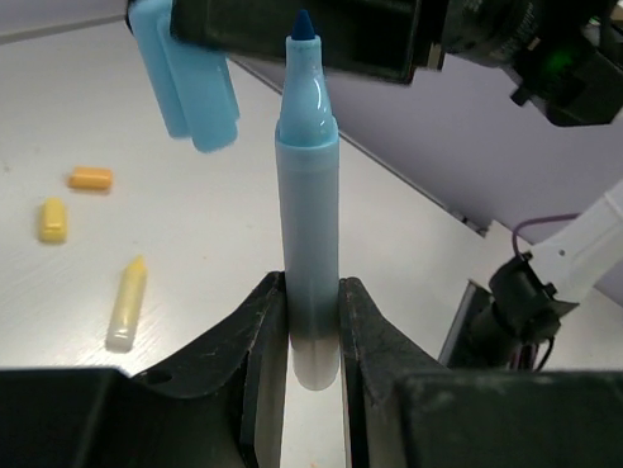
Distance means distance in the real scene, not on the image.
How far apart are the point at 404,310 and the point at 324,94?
55.3cm

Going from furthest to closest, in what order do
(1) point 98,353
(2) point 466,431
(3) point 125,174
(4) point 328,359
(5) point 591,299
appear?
1. (5) point 591,299
2. (3) point 125,174
3. (1) point 98,353
4. (4) point 328,359
5. (2) point 466,431

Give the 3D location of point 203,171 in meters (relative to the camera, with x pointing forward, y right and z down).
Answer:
(0.656, -0.141, -0.081)

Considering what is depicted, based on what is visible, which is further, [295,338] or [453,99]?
[453,99]

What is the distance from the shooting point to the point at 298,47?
9.5 cm

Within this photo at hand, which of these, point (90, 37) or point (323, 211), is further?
point (90, 37)

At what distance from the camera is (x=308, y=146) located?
10.5cm

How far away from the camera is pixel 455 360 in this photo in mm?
589

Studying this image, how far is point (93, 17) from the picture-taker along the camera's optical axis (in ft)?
2.715

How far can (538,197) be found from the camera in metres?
0.802

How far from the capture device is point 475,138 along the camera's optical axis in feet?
2.646

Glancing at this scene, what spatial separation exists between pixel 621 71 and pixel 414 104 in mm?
596

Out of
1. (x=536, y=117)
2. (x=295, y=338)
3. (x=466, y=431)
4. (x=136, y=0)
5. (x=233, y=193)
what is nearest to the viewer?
(x=466, y=431)

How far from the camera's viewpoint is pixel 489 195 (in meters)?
0.840

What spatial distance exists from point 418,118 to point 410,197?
13.9 cm

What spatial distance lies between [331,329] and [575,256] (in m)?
0.476

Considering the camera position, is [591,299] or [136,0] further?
[591,299]

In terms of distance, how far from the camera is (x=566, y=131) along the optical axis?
2.402 feet

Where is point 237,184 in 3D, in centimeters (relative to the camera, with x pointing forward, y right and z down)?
(66.7, -9.8, -6.6)

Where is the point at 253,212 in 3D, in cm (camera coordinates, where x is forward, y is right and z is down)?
(64.2, -7.4, -2.8)

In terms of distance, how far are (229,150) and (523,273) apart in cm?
42.3

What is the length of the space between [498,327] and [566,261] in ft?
0.401

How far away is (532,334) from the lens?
541mm
